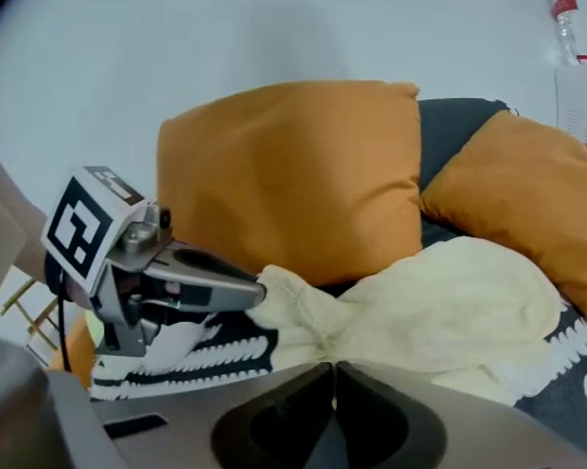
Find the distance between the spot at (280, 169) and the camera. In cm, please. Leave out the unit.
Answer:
27.7
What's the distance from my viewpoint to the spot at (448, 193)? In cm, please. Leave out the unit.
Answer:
29.7
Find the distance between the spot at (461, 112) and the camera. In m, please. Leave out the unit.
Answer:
0.330
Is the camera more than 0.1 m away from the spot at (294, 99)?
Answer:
yes
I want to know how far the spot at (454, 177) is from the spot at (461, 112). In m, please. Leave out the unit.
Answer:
0.221
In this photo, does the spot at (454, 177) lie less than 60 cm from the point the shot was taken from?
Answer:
yes
